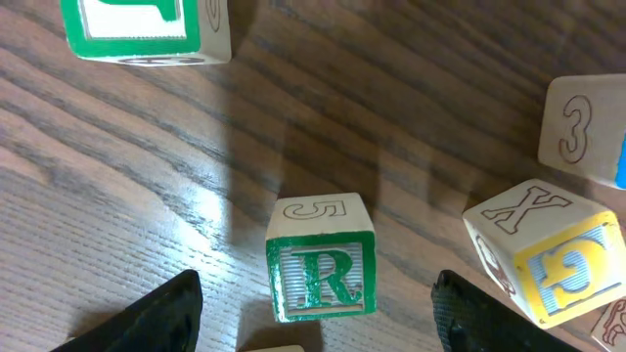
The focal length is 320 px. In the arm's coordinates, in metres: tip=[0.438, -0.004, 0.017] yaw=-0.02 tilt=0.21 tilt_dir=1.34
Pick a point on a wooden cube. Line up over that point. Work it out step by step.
Wooden cube: pixel (546, 235)
Spot straight below the gripper: (312, 288)
Gap right in the picture ~ 0.065 m
Gap up in the picture ~ 0.019 m
Picture right, in the arm's axes = (cos(yaw), sin(yaw)) = (cos(-0.02), sin(-0.02)) = (1.000, -0.020)
Picture up, in the arm's axes = (-sin(yaw), cos(yaw)) = (0.020, 1.000)
Move = gap right * picture right + gap up * picture up = 0.065 * (1.000, -0.020) + 0.019 * (0.020, 1.000) = (0.065, 0.018) m
New position = tip + move = (0.438, -0.004) + (0.065, 0.018) = (0.503, 0.014) m
Length of the move = sqrt(0.065**2 + 0.018**2) = 0.067 m
Already lined up (within 0.02 m)? 0.067 >= 0.02, so no
